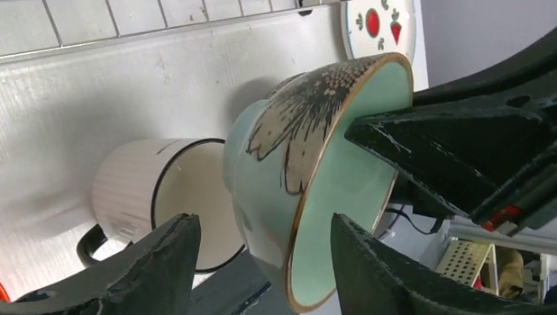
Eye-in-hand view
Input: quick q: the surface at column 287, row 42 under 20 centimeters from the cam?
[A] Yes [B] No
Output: [B] No
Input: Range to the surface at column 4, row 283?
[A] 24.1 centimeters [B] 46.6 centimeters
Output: [A] 24.1 centimeters
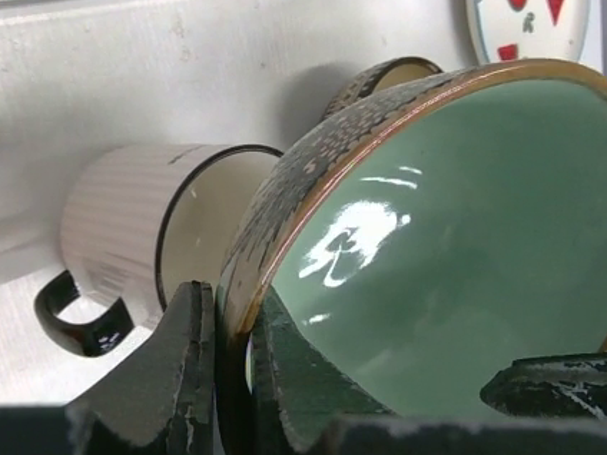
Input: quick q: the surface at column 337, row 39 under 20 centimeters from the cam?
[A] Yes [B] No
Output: [B] No
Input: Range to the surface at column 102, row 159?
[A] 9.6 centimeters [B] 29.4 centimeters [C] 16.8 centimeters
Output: [B] 29.4 centimeters
